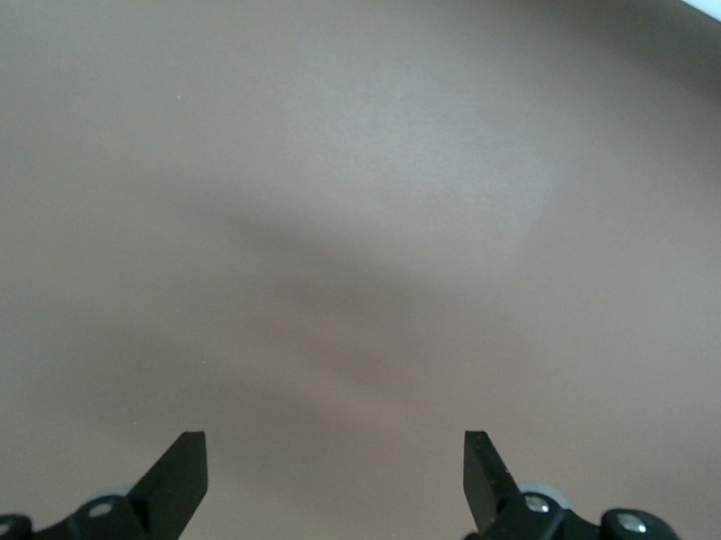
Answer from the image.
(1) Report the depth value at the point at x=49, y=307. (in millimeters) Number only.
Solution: 485
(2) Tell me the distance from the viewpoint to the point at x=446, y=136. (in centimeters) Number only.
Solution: 43.8
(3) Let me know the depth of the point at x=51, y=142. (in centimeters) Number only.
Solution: 44.9
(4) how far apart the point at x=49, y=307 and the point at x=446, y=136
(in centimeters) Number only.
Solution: 47.3
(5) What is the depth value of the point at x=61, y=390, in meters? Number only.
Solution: 0.505
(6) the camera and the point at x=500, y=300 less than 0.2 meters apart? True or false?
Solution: false
